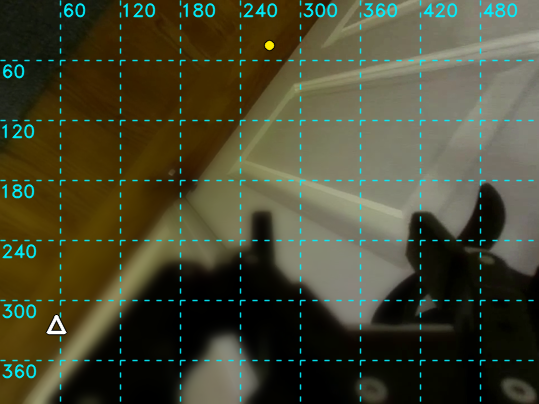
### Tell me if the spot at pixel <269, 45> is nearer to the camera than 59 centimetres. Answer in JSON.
{"estimate": false}

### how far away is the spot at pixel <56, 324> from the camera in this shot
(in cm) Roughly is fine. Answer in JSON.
{"estimate_cm": 107}

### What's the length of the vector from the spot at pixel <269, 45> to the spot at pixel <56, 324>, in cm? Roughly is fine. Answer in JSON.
{"estimate_cm": 93}

